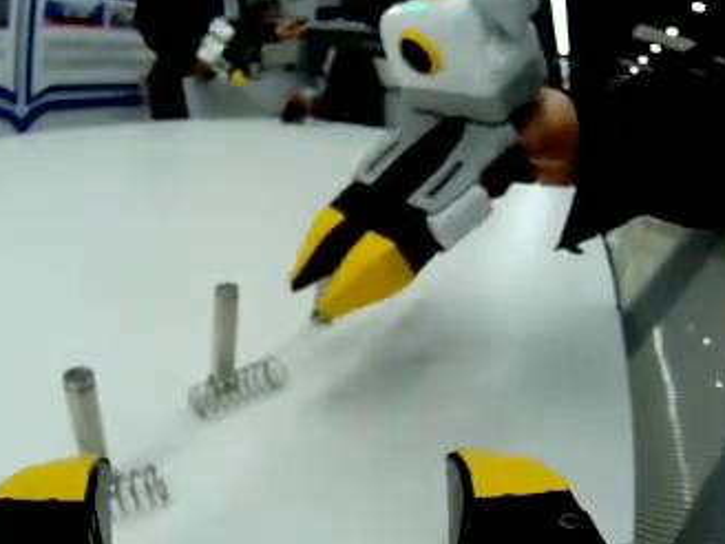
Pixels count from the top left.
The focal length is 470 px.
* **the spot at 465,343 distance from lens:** 321 mm
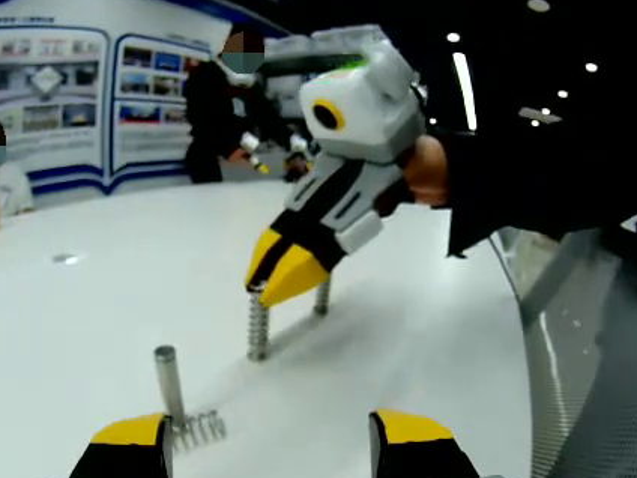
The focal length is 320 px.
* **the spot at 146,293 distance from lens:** 311 mm
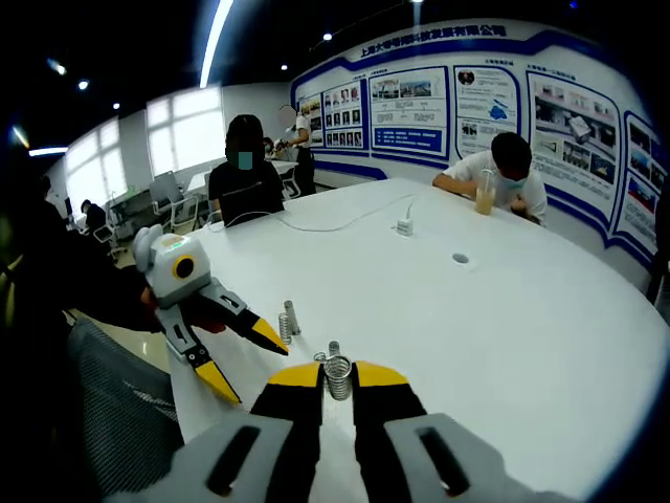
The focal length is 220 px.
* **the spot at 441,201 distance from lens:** 825 mm
